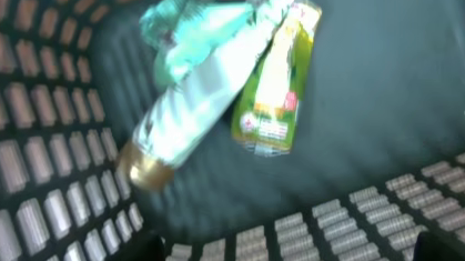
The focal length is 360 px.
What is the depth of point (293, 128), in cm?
30.4
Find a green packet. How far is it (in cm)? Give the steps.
Pixel: (264, 121)
Edge pixels: (255, 69), (306, 82)
Apparent size = sqrt((306 - 255)^2 + (82 - 69)^2) = 53 px
Actual size: about 4.6 cm
Depth = focal length * actual size / apparent size = 360 * 4.6 / 53 = 31.2 cm
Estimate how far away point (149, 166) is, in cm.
29.5
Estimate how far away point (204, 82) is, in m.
0.287
